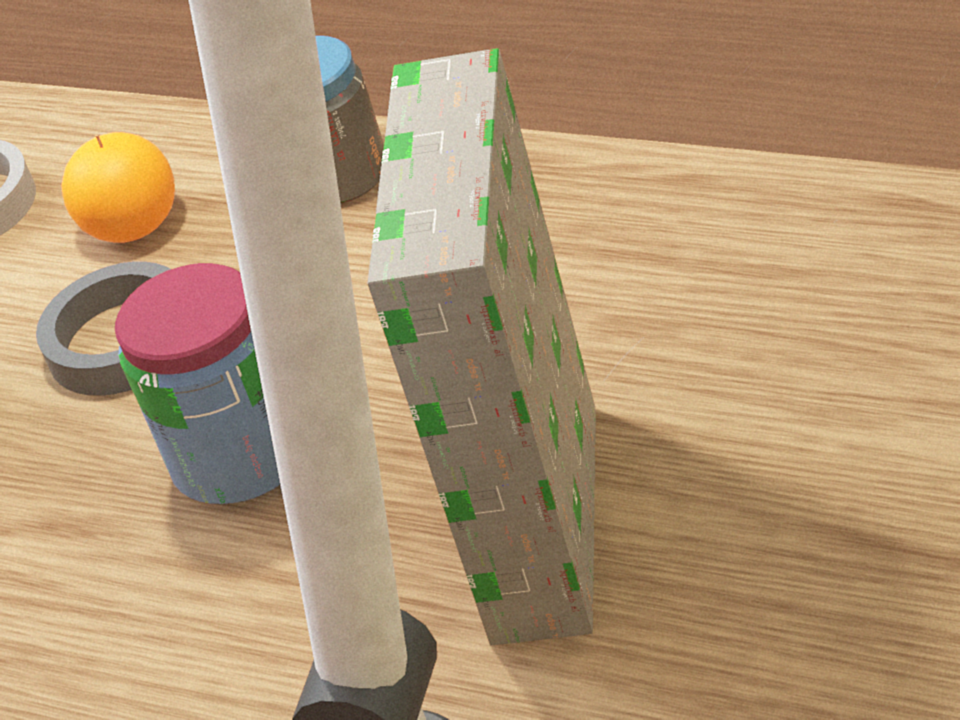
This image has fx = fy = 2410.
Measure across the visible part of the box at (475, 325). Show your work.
True size ≈ 31.2 cm
Endpoints: (405, 63), (559, 637)
Apparent size = sqrt((559 - 405)^2 + (637 - 63)^2) = 594 px
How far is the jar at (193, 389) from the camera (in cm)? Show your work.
True size ≈ 13.9 cm
Endpoints: (171, 269), (215, 503)
Apparent size = sqrt((215 - 171)^2 + (503 - 269)^2) = 238 px
Depth = focal length * true size / apparent size = 2410 * 13.9 / 238 = 140.8 cm
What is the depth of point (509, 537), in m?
1.228
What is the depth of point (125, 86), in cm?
290.8
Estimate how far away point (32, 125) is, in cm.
176.4
